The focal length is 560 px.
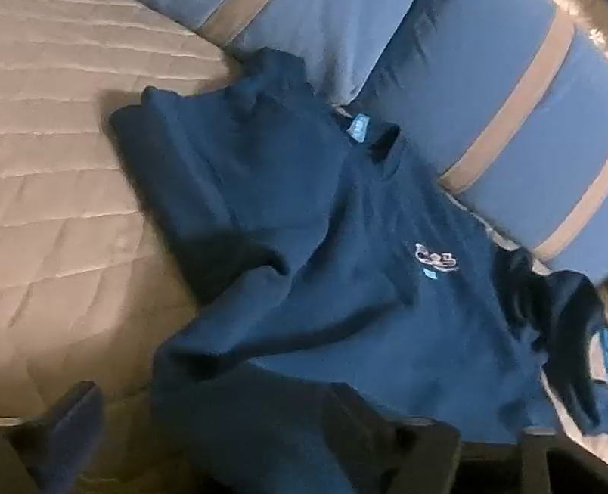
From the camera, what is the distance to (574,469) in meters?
0.085

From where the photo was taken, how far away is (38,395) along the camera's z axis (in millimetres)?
275

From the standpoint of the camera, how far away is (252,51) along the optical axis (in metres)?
0.659

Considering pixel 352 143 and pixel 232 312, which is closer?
pixel 232 312

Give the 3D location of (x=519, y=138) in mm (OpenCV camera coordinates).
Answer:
(315, -155, 758)

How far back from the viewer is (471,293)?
0.652 metres

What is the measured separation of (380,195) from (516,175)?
0.874 feet

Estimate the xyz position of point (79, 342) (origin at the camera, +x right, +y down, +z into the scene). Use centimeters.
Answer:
(-13.2, 5.6, 30.8)

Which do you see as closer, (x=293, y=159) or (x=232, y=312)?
(x=232, y=312)

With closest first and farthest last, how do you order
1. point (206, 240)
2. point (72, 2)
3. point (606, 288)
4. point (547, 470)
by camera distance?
point (547, 470) < point (206, 240) < point (72, 2) < point (606, 288)

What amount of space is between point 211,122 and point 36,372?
307 mm

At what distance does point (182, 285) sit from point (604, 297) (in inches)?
33.38

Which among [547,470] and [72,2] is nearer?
[547,470]

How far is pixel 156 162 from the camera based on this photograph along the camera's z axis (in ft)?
1.384

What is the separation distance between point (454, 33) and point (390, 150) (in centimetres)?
18.4

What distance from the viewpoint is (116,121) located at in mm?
447

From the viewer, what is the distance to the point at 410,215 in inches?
26.77

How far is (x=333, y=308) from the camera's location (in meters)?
0.450

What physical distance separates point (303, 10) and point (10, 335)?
1.668 feet

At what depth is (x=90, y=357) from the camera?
1.010 ft

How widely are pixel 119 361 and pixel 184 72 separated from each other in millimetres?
377

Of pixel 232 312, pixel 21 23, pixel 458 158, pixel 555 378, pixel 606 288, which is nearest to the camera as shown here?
pixel 232 312

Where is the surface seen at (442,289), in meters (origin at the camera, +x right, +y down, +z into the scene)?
(0.157, 0.046, 0.621)
